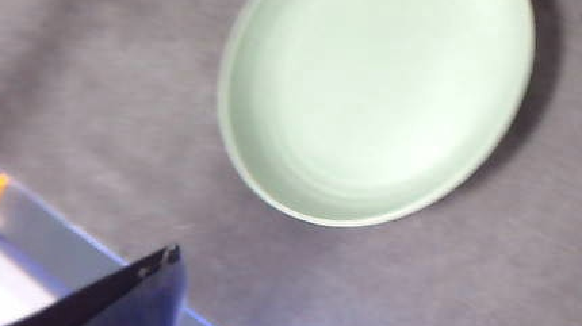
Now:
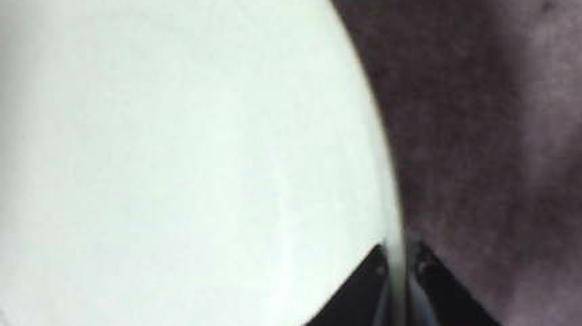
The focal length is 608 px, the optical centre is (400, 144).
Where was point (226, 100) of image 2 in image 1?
[408, 43]
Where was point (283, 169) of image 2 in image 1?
[432, 70]
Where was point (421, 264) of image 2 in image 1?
on the gripper
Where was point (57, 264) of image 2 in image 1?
[310, 118]
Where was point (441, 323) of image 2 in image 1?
on the gripper
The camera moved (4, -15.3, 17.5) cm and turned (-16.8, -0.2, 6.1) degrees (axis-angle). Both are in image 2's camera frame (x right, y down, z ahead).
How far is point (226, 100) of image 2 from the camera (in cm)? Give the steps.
Match in image 1: (408, 43)
Lens distortion: small
Corrected for the turn = (408, 43) rotated by (16.8, 0.2, -6.1) degrees = (389, -156)
Disparity in y = -156 - 100 = -256 px
Pixels from centre = -156 - 144 = -300 px
Depth = (focal length · move down - pixels from centre · move ahead) / disparity = (608 · (-15.3) - (-300) · 17.5) / (-256) = (-9302.4 - (-5250)) / (-256) = -4052.4 / (-256) = 15.8 cm
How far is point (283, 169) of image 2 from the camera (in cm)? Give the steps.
Match in image 1: (432, 70)
Lens distortion: small
Corrected for the turn = (432, 70) rotated by (16.8, 0.2, -6.1) degrees = (418, -127)
Disparity in y = -127 - 169 = -296 px
Pixels from centre = -127 - 144 = -271 px
Depth = (focal length · move down - pixels from centre · move ahead) / disparity = (608 · (-15.3) - (-271) · 17.5) / (-296) = (-9302.4 - (-4742.5)) / (-296) = -4559.9 / (-296) = 15.4 cm
